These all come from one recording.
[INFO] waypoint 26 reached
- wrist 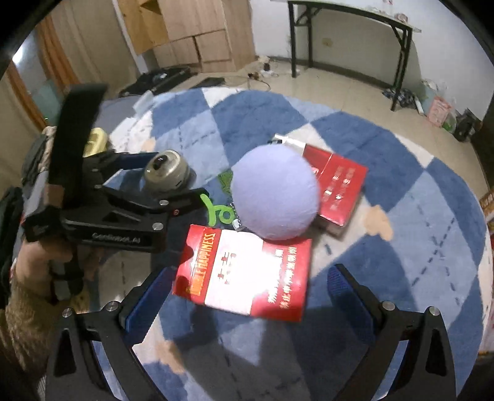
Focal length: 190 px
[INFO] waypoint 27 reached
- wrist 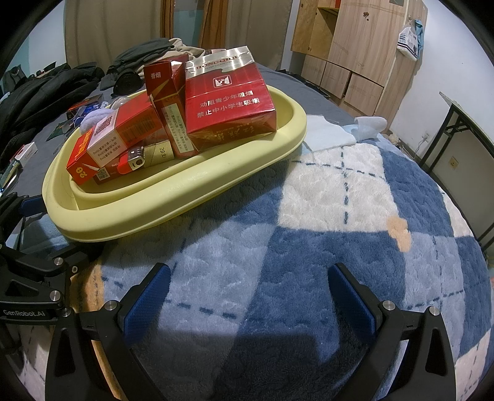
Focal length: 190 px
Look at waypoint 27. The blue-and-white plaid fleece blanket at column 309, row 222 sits 0.127m from the camera.
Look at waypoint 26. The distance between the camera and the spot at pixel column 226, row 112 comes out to 0.288m.
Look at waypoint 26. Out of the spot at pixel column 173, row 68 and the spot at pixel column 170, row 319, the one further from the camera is the spot at pixel column 173, row 68.
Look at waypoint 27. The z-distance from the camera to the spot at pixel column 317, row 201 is 0.137m.
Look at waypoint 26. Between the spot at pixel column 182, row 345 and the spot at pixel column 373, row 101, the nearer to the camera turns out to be the spot at pixel column 182, row 345.
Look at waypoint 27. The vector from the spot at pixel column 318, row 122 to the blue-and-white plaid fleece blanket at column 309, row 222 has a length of 0.160m.
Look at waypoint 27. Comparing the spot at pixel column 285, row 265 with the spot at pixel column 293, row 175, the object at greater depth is the spot at pixel column 293, row 175.
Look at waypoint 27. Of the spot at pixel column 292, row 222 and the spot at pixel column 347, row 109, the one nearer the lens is the spot at pixel column 292, row 222.
